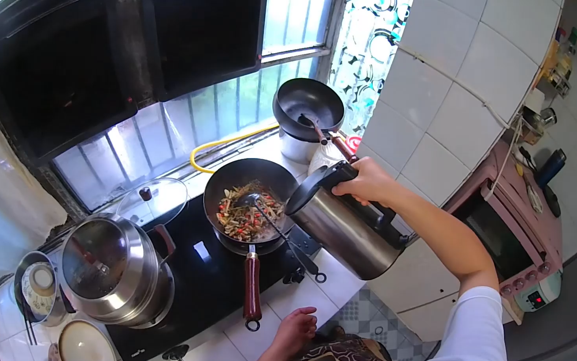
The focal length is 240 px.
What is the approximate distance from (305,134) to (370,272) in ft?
1.706

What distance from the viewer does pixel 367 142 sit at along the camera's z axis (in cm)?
65.4

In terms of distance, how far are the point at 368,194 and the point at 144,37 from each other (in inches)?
22.04

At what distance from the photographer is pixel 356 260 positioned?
476mm

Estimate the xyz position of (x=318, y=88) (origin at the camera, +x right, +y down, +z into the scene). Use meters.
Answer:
(0.115, -0.346, 0.863)

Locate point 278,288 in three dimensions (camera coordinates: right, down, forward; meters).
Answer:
(-0.024, 0.298, 0.622)

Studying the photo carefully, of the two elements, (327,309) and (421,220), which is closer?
(421,220)

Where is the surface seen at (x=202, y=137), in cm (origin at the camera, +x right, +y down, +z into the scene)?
(-33.2, -16.6, 87.8)

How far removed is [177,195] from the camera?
0.782m

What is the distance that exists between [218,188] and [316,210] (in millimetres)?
323

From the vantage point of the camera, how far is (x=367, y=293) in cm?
127.1

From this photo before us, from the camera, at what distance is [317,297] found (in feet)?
2.061

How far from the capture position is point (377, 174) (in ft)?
1.219

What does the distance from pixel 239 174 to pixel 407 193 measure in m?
0.473

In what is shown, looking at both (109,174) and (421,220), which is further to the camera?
(109,174)

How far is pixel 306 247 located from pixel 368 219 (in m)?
0.265

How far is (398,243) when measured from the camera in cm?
45.3

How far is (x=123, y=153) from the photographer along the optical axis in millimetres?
4833

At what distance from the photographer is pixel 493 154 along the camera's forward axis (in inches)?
21.30

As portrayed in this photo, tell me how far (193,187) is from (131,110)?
0.369 m
